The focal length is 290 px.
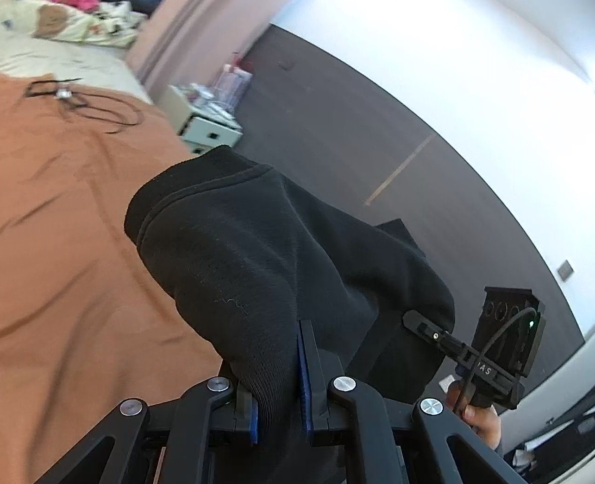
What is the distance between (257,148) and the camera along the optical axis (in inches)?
61.70

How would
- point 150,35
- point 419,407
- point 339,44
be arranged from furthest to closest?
point 339,44 > point 150,35 > point 419,407

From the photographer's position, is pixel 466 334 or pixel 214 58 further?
pixel 214 58

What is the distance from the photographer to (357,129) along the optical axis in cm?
131.6

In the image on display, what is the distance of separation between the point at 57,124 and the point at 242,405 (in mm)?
692

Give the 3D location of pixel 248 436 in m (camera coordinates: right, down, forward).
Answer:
(-0.012, 0.052, 0.063)

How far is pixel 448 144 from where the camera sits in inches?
44.55

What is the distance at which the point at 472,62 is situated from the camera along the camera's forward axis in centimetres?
101.9

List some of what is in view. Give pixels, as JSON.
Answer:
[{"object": "black garment", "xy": [276, 266]}, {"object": "orange bedspread", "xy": [21, 257]}]

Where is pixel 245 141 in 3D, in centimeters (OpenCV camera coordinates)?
(-30.1, -59.8, 160.0)

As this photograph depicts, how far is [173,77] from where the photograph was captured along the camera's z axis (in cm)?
131.3

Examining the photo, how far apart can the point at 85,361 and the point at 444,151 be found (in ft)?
4.605

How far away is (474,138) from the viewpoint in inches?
42.08

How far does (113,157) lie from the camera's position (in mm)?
501

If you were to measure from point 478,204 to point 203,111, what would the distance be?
4.668 ft

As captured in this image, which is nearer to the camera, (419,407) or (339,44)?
(419,407)

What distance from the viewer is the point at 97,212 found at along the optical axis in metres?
0.408

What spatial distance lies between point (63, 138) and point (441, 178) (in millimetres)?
1363
